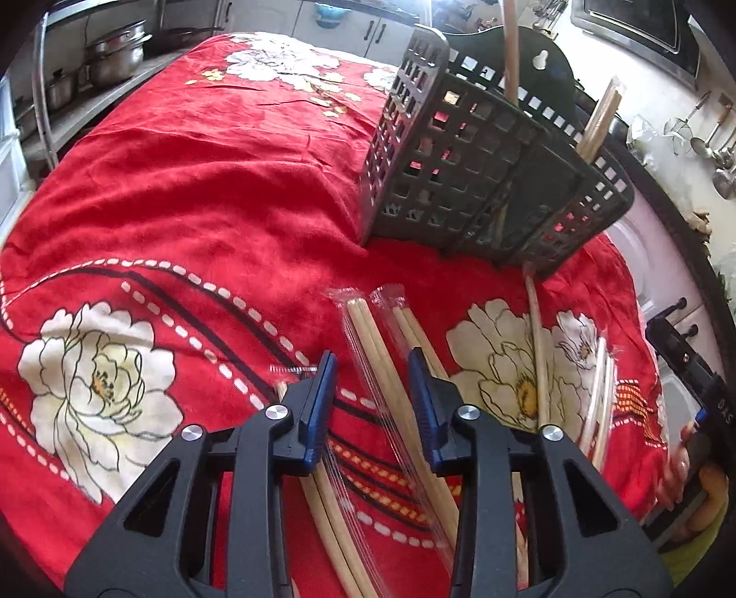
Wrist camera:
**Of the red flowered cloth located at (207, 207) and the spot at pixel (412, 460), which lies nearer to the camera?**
Should be the spot at pixel (412, 460).

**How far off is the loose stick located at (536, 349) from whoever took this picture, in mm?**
Approximately 162 mm.

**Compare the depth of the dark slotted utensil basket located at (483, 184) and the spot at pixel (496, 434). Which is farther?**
Looks like the dark slotted utensil basket located at (483, 184).

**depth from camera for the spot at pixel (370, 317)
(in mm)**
It's 132 mm away.

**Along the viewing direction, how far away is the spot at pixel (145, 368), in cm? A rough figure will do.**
The spot at pixel (145, 368) sits about 9 cm away.

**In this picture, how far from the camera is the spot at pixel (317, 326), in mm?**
About 126 mm.

